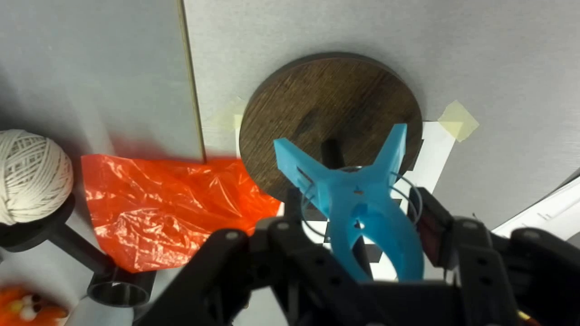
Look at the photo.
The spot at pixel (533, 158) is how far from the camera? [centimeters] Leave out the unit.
35.1
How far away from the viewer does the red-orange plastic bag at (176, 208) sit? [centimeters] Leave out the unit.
34.9
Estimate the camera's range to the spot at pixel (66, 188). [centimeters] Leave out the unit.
31.3
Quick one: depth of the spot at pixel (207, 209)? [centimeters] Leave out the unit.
35.3
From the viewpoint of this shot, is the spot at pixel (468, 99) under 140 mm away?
nope
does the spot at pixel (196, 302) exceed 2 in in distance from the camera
yep
